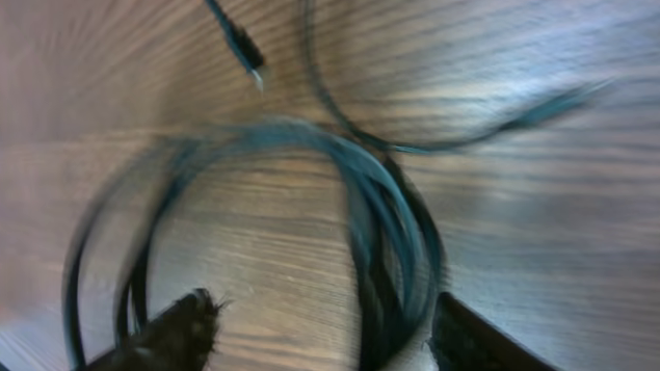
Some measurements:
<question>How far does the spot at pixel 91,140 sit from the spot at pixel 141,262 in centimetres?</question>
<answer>14.4 centimeters</answer>
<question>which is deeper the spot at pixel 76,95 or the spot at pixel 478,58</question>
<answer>the spot at pixel 76,95</answer>
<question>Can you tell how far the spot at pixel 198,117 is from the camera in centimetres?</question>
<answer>26.4 centimeters</answer>
